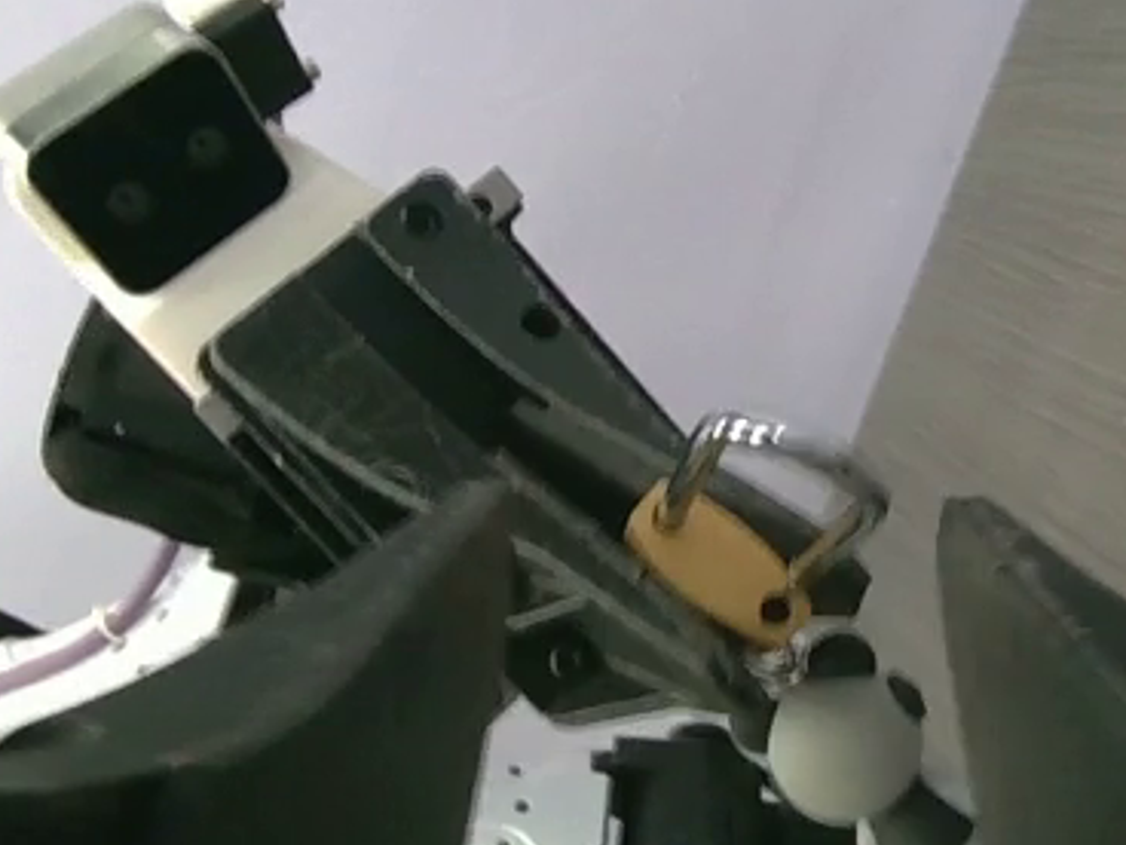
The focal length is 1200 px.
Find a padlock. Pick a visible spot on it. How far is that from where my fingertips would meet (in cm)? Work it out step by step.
Where the fingertips would meet: at (719, 526), depth ≈ 14.9 cm
Padlock: at (686, 537), depth ≈ 18.2 cm
Ahead = object depth - fingertip depth = 18.2 - 14.9 = 3.3 cm
Right of the fingertips ≈ -0.6 cm
Down from the fingertips ≈ 0.6 cm
Total distance = sqrt(ahead^2 + right^2 + down^2) = sqrt(3.3^2 + (-0.6)^2 + 0.6^2) = 3.4 cm
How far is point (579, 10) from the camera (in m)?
0.746
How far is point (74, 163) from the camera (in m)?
0.216
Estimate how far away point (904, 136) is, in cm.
81.0
